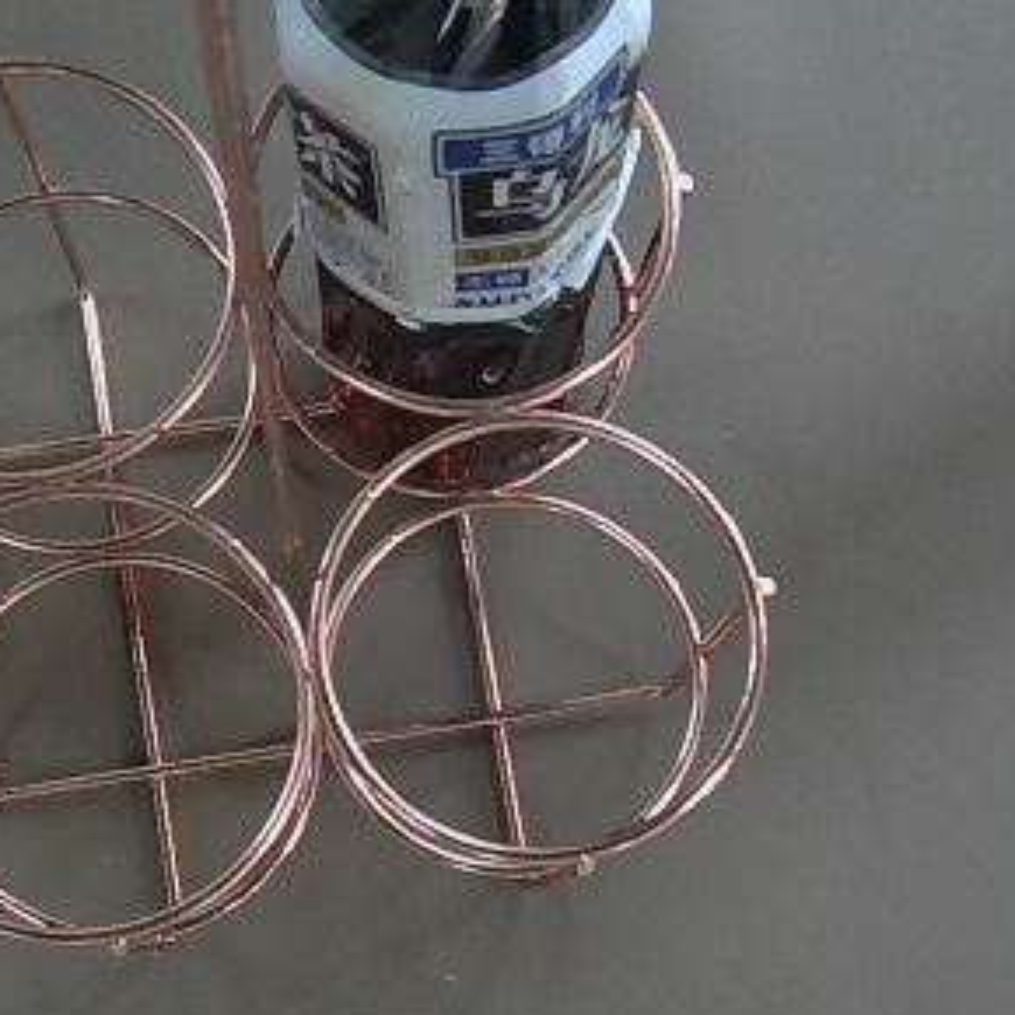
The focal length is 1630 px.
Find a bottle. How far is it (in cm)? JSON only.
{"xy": [460, 1], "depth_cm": 24.7}
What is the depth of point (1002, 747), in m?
0.425
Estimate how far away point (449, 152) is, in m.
0.262
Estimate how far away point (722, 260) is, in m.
0.441
